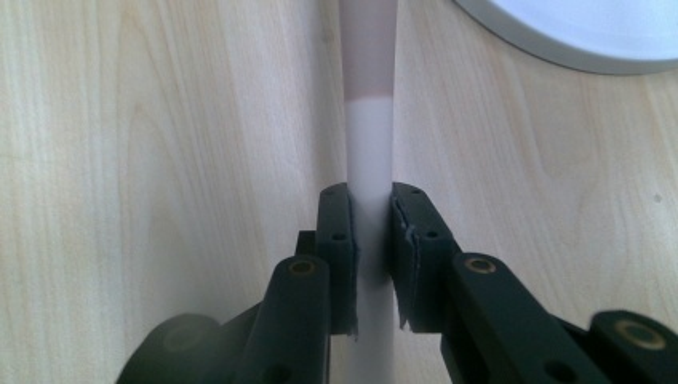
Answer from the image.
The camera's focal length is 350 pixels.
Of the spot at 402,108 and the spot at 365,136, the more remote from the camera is the spot at 402,108.
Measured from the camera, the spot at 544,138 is 15.1cm away.
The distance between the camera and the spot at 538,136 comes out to 15.1cm.
